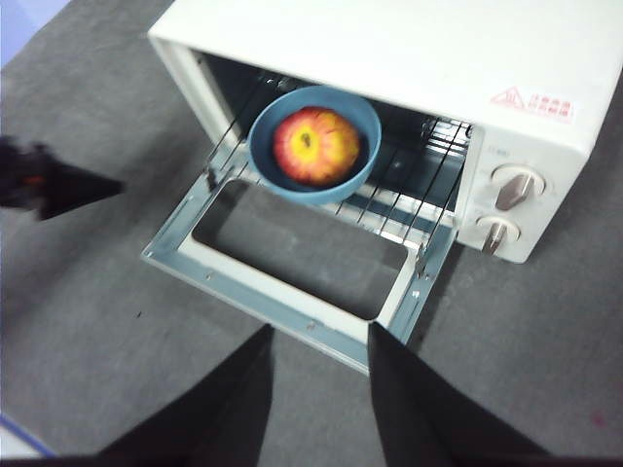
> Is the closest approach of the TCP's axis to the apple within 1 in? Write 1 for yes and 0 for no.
1
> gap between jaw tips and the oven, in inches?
approx. 9.1 in
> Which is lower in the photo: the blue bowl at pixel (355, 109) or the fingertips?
the fingertips
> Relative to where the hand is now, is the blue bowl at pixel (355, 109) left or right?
right
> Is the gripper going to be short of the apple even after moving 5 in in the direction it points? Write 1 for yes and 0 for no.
1
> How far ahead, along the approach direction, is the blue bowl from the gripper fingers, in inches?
approx. 11.2 in
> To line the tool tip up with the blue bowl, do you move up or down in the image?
up
